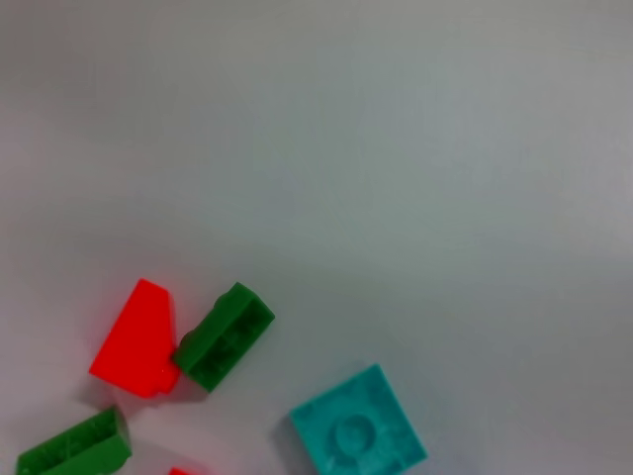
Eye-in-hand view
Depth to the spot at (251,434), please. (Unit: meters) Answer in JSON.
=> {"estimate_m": 0.191}
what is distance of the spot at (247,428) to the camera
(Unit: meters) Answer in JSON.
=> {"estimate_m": 0.191}
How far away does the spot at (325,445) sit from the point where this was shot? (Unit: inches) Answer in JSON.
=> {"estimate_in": 7.2}
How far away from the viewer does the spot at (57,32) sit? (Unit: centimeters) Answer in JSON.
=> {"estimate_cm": 21.3}
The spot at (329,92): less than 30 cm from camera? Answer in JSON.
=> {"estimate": true}
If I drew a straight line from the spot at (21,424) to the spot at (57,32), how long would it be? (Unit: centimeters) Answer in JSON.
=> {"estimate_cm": 13.2}
